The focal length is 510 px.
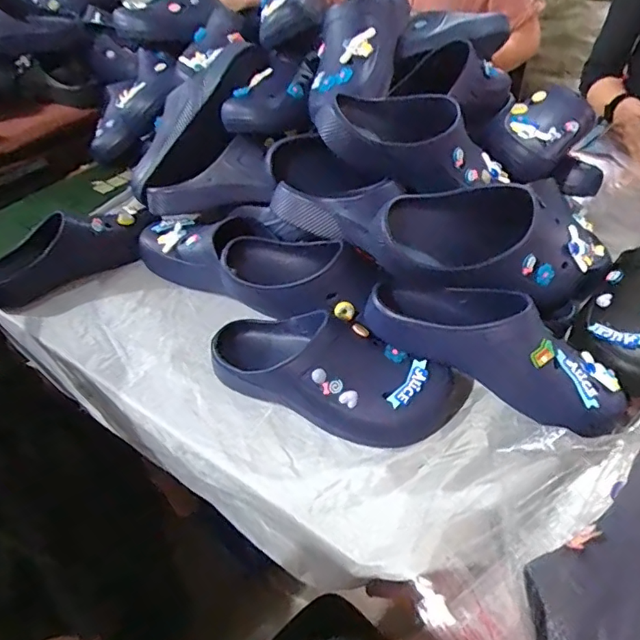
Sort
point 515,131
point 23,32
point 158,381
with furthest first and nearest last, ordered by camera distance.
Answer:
point 23,32
point 515,131
point 158,381

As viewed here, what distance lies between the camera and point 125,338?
71.3 cm

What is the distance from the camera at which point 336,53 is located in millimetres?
725

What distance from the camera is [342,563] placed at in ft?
1.68

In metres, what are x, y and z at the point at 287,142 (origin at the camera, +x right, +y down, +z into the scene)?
(-0.046, -0.255, 0.731)

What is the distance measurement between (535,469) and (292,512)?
25.2 cm

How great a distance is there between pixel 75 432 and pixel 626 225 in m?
1.18

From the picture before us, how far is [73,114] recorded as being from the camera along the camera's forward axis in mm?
1001

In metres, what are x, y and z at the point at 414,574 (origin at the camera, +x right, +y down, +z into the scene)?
(0.086, 0.230, 0.463)

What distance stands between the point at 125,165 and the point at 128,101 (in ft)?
0.54

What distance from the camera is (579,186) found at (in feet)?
2.72

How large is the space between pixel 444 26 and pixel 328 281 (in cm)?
50.8

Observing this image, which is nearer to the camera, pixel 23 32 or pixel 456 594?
pixel 456 594

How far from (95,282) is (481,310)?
58.0cm

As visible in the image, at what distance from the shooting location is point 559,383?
512 millimetres

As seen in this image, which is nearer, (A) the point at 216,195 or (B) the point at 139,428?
(B) the point at 139,428

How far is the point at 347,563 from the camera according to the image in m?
0.51

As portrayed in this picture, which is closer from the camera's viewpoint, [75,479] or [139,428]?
[139,428]

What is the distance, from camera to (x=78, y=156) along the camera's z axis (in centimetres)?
105.3

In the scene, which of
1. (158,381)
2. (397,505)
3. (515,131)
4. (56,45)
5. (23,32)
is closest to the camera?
(397,505)

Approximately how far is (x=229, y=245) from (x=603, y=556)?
52.7 centimetres

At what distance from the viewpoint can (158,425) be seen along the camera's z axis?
2.021ft

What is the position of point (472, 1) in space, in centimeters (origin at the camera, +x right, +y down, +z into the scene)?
(37.8, -79.1, 124.1)
